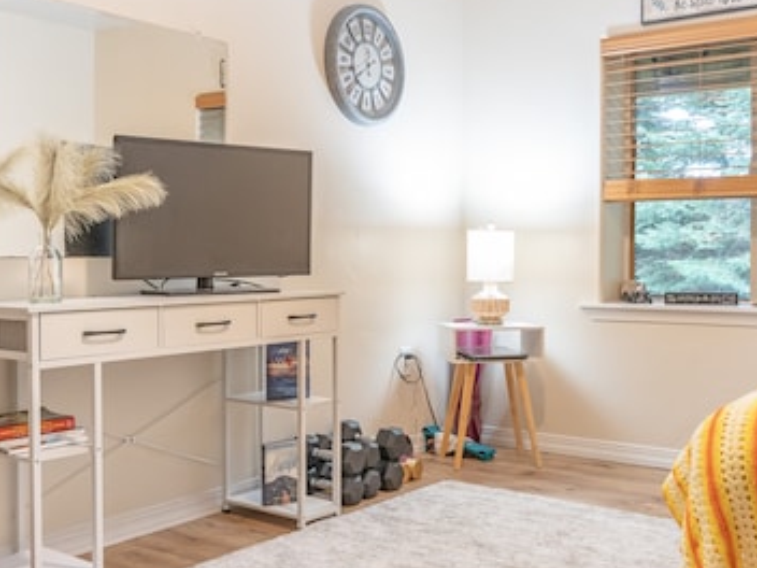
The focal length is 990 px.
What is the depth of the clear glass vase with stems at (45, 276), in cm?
294.5
